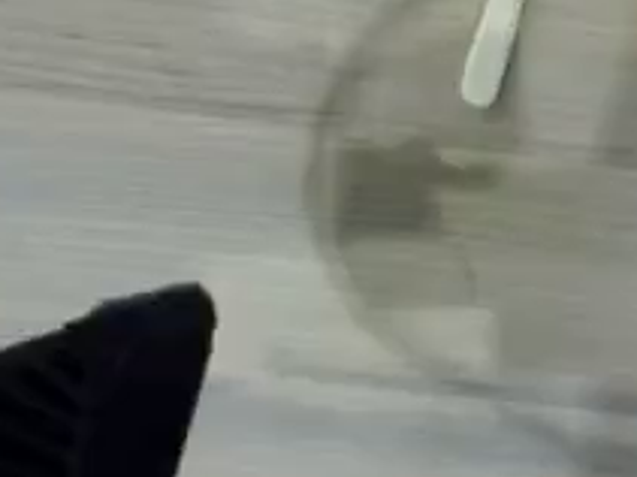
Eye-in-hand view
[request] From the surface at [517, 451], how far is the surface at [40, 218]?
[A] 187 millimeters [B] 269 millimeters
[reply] A
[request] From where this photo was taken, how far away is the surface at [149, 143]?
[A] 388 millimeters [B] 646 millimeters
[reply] A
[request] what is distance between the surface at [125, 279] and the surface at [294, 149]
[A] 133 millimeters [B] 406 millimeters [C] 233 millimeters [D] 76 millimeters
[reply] D
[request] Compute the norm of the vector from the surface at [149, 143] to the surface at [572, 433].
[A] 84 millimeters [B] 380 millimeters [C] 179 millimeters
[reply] C
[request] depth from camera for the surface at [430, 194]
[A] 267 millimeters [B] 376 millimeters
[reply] B
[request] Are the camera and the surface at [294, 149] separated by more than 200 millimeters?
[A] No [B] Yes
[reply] B
